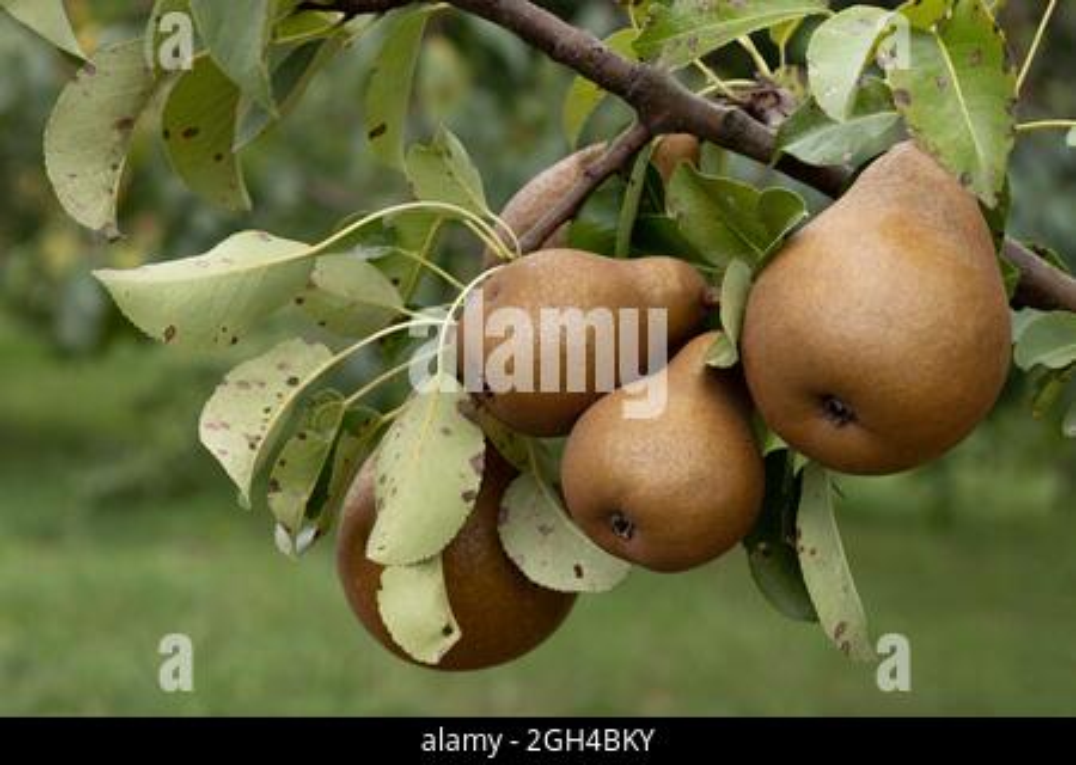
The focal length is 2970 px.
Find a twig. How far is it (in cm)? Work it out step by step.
Location: (587, 185)
Opposite edges: (522, 249), (646, 127)
Size in the image = sqrt((646 - 522)^2 + (249 - 127)^2) = 174 px
Physical size: about 5.2 cm
Depth = focal length * physical size / size in the image = 2970 * 5.2 / 174 = 88.8 cm
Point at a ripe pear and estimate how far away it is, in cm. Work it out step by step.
Location: (881, 323)
Opposite edges: (830, 467), (936, 163)
Size in the image = sqrt((936 - 830)^2 + (467 - 163)^2) = 322 px
Physical size: about 8.6 cm
Depth = focal length * physical size / size in the image = 2970 * 8.6 / 322 = 79.3 cm
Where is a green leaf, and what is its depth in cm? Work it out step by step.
Location: (211, 290)
Opposite edges: (120, 309), (309, 266)
Size in the image = sqrt((309 - 120)^2 + (309 - 266)^2) = 194 px
Physical size: about 5.6 cm
Depth = focal length * physical size / size in the image = 2970 * 5.6 / 194 = 85.7 cm
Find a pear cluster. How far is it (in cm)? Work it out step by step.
Location: (697, 460)
Opposite edges: (347, 594), (993, 245)
Size in the image = sqrt((993 - 347)^2 + (594 - 245)^2) = 734 px
Physical size: about 20.1 cm
Depth = focal length * physical size / size in the image = 2970 * 20.1 / 734 = 81.3 cm
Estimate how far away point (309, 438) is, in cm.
88.9
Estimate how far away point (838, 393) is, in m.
0.79
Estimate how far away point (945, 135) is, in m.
0.79
